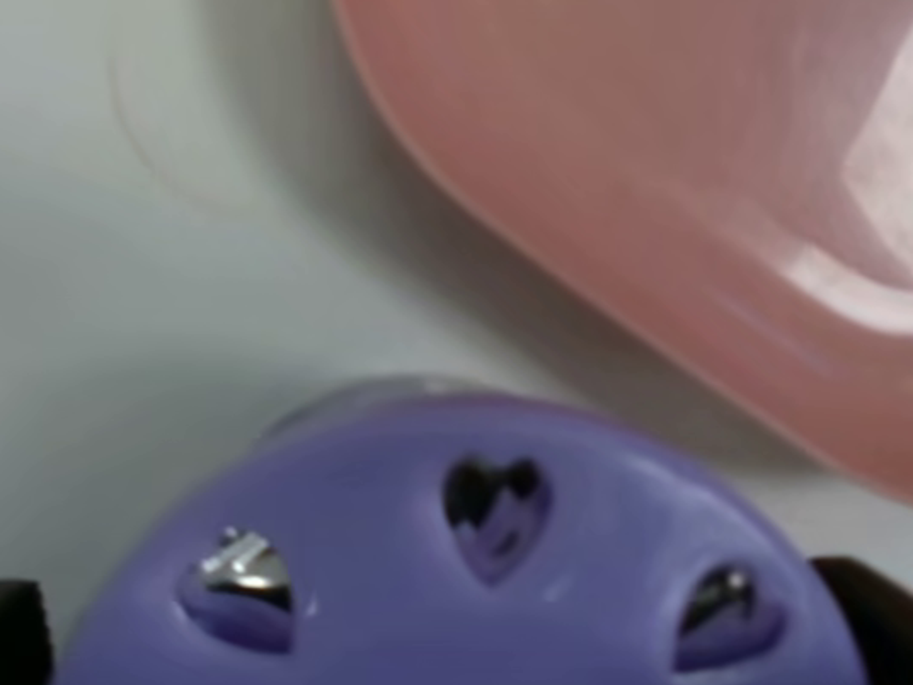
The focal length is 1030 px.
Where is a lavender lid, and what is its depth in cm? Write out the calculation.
Position in the image: (508, 663)
Endpoints: (118, 575), (816, 575)
Apparent size = 816 − 118 = 698 px
True size ≈ 5.6 cm
Distance from the camera = focal length × true size ÷ apparent size = 1030 × 5.6 ÷ 698 = 8.3 cm
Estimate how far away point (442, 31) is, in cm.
12.7
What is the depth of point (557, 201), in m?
0.130
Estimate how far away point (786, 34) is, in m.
0.129
